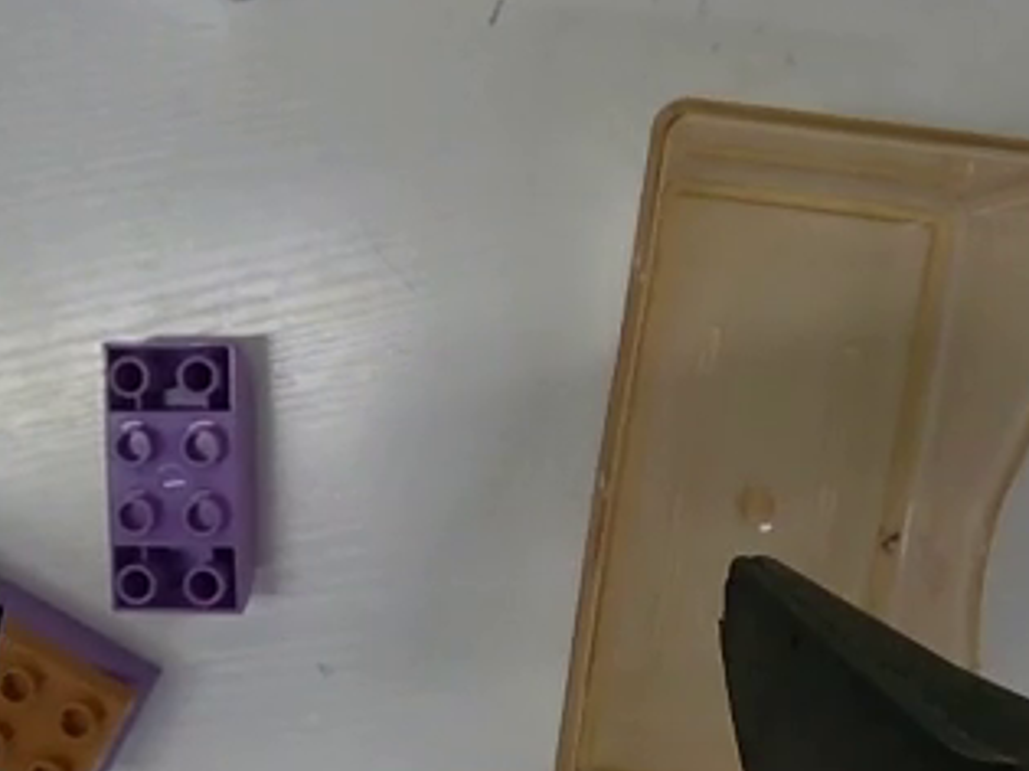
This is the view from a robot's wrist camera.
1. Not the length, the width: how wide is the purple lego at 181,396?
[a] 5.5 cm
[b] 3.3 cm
[b] 3.3 cm
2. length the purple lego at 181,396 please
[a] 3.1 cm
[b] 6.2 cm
[b] 6.2 cm
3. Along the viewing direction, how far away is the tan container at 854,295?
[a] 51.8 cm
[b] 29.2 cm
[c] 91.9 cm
[b] 29.2 cm
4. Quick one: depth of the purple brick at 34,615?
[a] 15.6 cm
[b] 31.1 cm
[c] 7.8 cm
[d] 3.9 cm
[b] 31.1 cm
